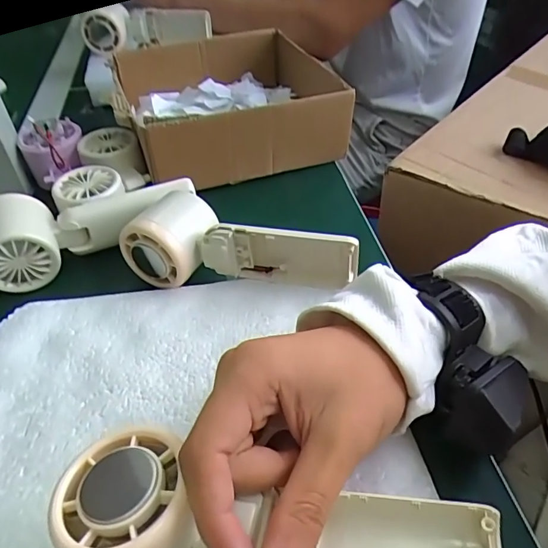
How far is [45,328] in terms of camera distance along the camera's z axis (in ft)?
1.02

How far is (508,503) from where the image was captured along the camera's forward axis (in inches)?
9.50

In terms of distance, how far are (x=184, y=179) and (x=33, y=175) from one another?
164mm

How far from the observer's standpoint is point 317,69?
490 millimetres

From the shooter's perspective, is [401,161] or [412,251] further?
[412,251]

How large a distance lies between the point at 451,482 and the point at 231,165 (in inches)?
12.12

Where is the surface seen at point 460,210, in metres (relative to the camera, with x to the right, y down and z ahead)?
(0.188, -0.064, 0.468)

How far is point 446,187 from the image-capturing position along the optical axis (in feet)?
1.48

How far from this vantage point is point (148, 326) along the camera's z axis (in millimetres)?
312

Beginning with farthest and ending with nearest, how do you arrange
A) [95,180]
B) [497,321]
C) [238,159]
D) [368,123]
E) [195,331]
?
1. [368,123]
2. [238,159]
3. [95,180]
4. [195,331]
5. [497,321]

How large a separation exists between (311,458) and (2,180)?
0.38 m

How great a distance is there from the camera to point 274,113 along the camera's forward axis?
0.40m

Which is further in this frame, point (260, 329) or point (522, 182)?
point (522, 182)

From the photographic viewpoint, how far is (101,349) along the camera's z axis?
0.986 ft

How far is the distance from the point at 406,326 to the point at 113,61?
1.467ft

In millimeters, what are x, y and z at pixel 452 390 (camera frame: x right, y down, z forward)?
(93, 61, 245)

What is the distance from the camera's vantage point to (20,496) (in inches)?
9.21

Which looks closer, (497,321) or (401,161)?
(497,321)

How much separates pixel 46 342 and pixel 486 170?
436 millimetres

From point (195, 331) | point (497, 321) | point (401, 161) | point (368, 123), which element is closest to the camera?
point (497, 321)

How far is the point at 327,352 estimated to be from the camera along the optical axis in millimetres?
206

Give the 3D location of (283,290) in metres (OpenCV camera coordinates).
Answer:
(0.007, 0.012, 0.332)

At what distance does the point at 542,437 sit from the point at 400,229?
255 mm
